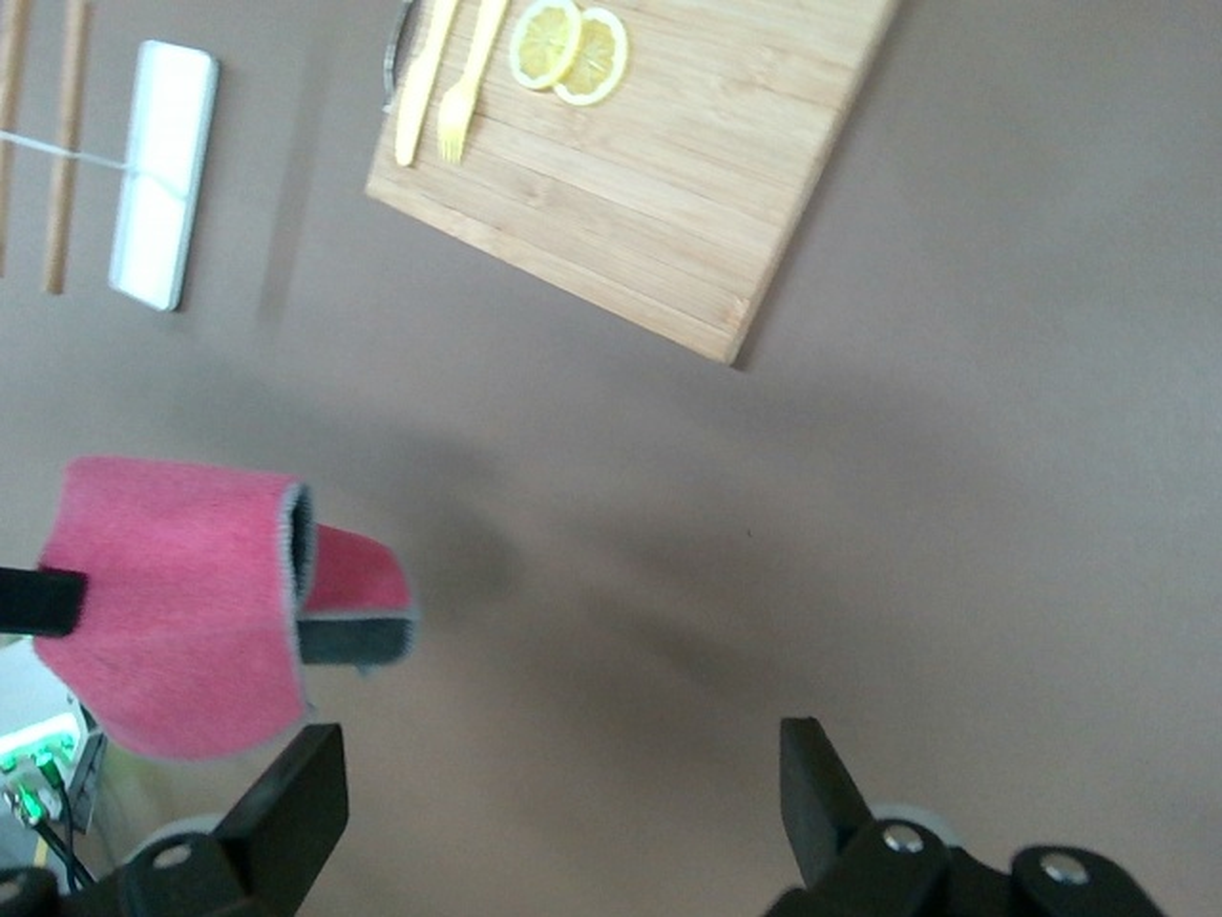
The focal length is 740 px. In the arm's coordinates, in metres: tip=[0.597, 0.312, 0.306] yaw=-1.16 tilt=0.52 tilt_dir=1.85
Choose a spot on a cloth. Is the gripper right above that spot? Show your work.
Cloth: pixel (184, 602)
Spot straight below the gripper: (851, 535)
Error right in the image ≈ -0.245 m
Error up in the image ≈ -0.011 m
Image right, in the arm's axes = (cos(yaw), sin(yaw)) = (cos(-1.16), sin(-1.16)) = (0.399, -0.917)
Image up, in the arm's axes = (-sin(yaw), cos(yaw)) = (0.917, 0.399)
Move = error right × image right + error up × image up = -0.245 × (0.399, -0.917) + (-0.011) × (0.917, 0.399) = (-0.108, 0.220) m
Goal = tip + move = (0.597, 0.312) + (-0.108, 0.220) = (0.489, 0.532) m
Distance to move = √((-0.108)² + 0.220²) = 0.245 m
Lined up (within 0.02 m)? 0.245 ≥ 0.02, so no
